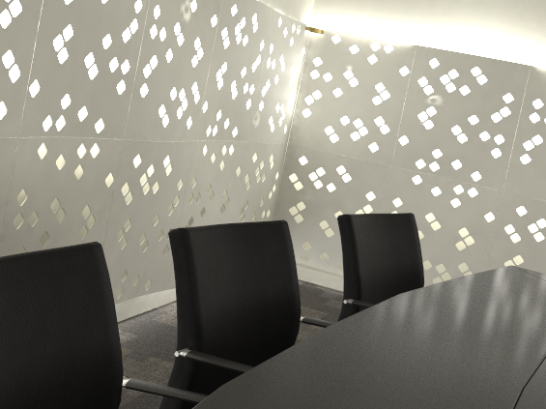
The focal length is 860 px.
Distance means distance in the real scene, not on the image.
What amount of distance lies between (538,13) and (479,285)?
262cm

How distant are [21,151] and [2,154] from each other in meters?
0.10

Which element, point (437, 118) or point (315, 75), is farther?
point (315, 75)

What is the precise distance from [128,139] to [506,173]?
213 centimetres

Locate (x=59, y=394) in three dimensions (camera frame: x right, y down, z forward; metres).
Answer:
(-0.30, 0.27, 1.25)

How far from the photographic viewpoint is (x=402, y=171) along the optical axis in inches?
178

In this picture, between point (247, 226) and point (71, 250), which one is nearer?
point (71, 250)

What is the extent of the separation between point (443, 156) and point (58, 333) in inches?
136

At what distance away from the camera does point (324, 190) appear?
4.67 meters

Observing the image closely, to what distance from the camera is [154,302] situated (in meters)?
3.76

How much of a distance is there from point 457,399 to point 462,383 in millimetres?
88

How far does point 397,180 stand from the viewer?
454 centimetres

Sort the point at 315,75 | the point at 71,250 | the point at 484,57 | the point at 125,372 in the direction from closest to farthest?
the point at 71,250 < the point at 125,372 < the point at 484,57 < the point at 315,75

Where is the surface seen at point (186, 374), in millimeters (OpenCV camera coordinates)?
(-159, 314, 1614)

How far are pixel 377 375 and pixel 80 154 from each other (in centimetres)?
187

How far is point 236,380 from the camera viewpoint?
1.17 metres

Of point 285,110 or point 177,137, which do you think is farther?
point 285,110

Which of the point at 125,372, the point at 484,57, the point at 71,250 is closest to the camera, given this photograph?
the point at 71,250

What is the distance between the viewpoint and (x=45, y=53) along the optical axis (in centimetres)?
252

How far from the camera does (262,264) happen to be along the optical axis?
6.13 ft

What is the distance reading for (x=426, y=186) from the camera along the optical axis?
14.8ft

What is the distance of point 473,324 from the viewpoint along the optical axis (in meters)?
1.76

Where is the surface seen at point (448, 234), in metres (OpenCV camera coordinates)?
(0.92, 0.16, 4.46)
